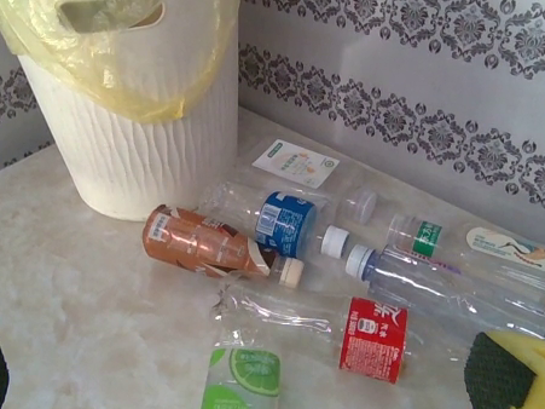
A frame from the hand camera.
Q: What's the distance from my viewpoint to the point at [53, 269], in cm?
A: ~51.2 cm
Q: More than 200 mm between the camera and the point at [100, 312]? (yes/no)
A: yes
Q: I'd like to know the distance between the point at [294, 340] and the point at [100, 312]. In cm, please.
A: ~19.4 cm
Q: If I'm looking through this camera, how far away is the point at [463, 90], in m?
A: ~0.520 m
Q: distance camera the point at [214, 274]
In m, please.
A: ~0.481 m
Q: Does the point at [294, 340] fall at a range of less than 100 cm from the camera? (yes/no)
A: yes
